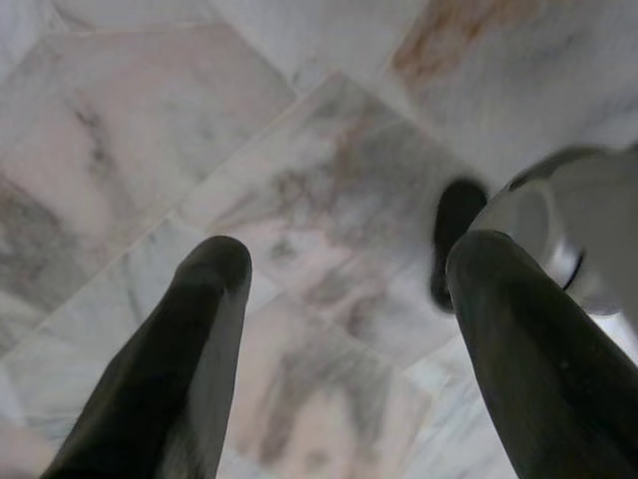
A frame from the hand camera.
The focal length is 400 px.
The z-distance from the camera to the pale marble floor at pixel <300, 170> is 0.58 m.
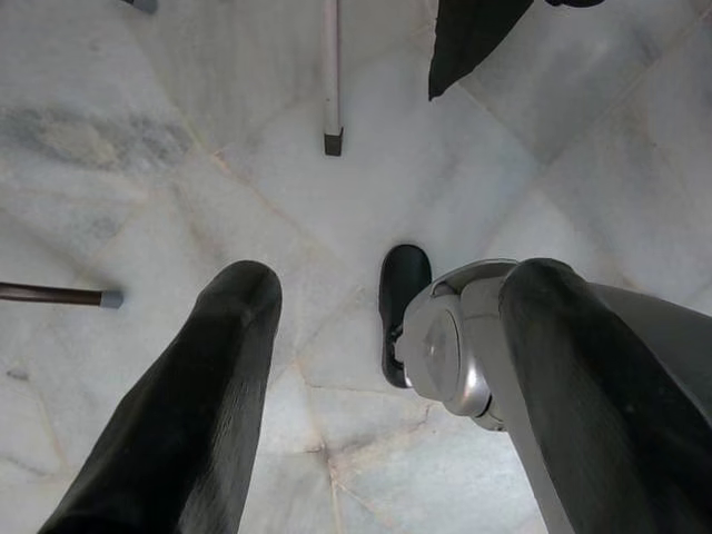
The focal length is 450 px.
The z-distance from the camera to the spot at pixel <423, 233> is 0.62 m.
